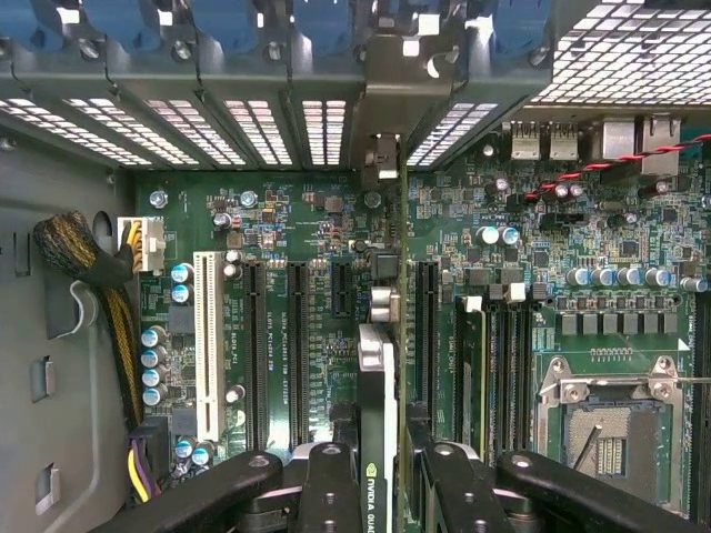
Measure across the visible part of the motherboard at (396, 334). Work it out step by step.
Physical size ≈ 27.3 cm
Edges: (142, 336), (695, 333)
Size in pixels = √((695 − 142)² + (336 − 333)²) = 553 px
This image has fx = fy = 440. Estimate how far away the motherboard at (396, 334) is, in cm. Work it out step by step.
Depth = focal length × physical size ÷ size in pixels = 440 × 27.3 ÷ 553 = 21.7 cm
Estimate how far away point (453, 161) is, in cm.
21.1
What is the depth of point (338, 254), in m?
0.210
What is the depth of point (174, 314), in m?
0.203
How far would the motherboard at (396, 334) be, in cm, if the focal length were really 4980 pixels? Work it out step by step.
Depth = focal length × physical size ÷ size in pixels = 4980 × 27.3 ÷ 553 = 245.8 cm
